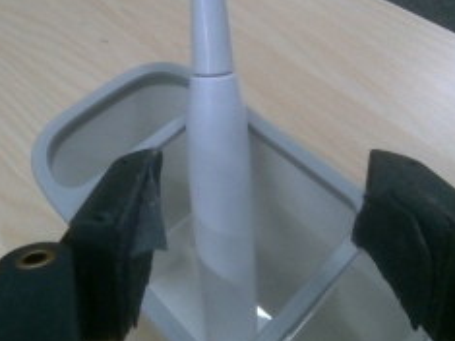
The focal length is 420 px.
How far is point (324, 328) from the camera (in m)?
0.217
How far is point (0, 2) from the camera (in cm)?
38.6
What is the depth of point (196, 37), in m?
0.141
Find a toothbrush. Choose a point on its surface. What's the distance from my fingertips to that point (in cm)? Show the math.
Where the fingertips would meet: at (257, 175), depth ≈ 11.2 cm
Toothbrush: at (219, 161), depth ≈ 15.0 cm
Ahead = object depth − fingertip depth = 15.0 − 11.2 = 3.8 cm
Right of the fingertips ≈ -1.0 cm
Down from the fingertips ≈ -0.3 cm
Distance = √(ahead² + right² + down²) = √(3.8² + (-1.0)² + (-0.3)²) = 3.9 cm
